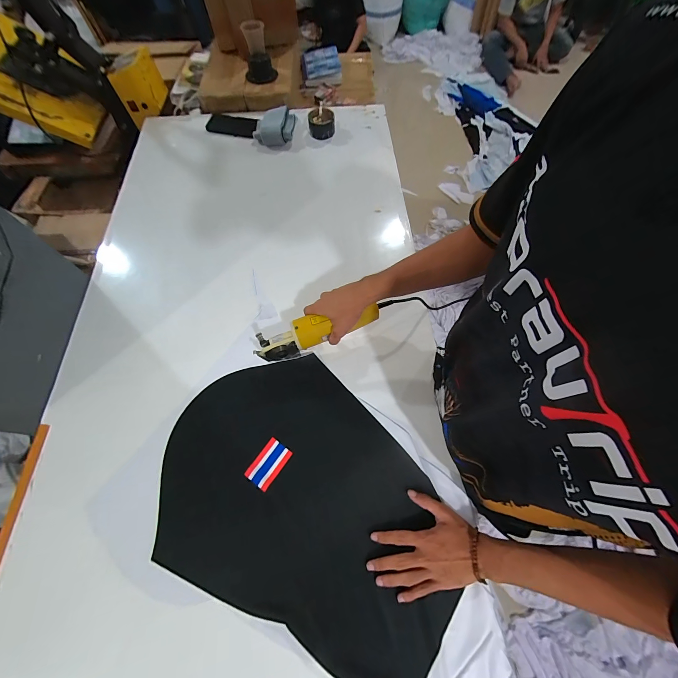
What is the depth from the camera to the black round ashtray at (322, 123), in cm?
90.2
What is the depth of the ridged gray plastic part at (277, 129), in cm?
90.3
